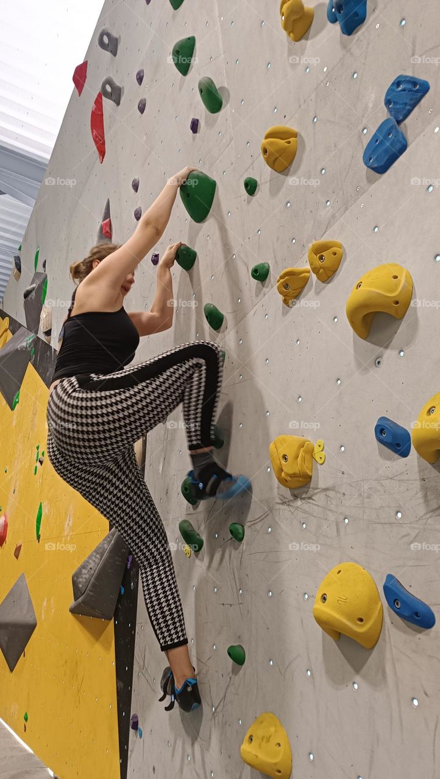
Operator: 0.079m of clearance, enough for the green sloper hold at [198, 195]? Yes or no?
Robot: No.
Operator: Measure longest side of the young woman climbing. Report lengths in meters. Digits only.
Robot: 1.75
Operator: What size is the red climbing hold at [98, 126] along its longest edge? Report lengths in meters. Digits only.
Robot: 0.36
Operator: How distant is the blue climbing hold at [384, 146] from the gray triangular volume at [100, 578]? Report lengths in meters. Digits only.
Robot: 2.23
